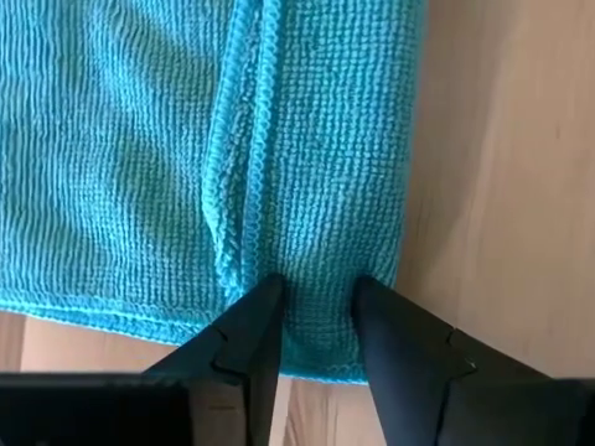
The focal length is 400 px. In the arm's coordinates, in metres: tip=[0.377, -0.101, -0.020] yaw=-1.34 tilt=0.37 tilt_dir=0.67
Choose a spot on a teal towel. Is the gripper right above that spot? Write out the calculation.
Teal towel: pixel (151, 144)
Going straight down, the gripper lands at: (327, 296)
Offset right in the picture: about -0.048 m
Offset up in the picture: about 0.041 m
Picture right, in the arm's axes = (cos(yaw), sin(yaw)) = (cos(-1.34), sin(-1.34)) = (0.229, -0.973)
Picture up, in the arm's axes = (-sin(yaw), cos(yaw)) = (0.973, 0.229)
Move = offset right * picture right + offset up * picture up = -0.048 * (0.229, -0.973) + 0.041 * (0.973, 0.229) = (0.029, 0.056) m
Target = tip + move = (0.377, -0.101) + (0.029, 0.056) = (0.406, -0.045) m
Length of the move = sqrt(0.029^2 + 0.056^2) = 0.063 m
Lined up (within 0.02 m)? 0.063 >= 0.02, so no
